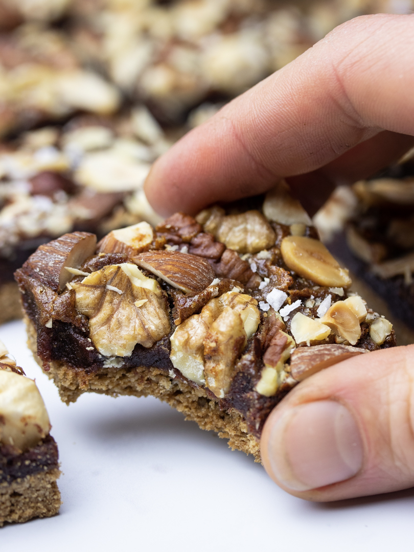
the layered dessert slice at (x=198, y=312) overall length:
0.063 metres
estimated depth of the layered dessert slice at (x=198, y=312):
0.157 metres
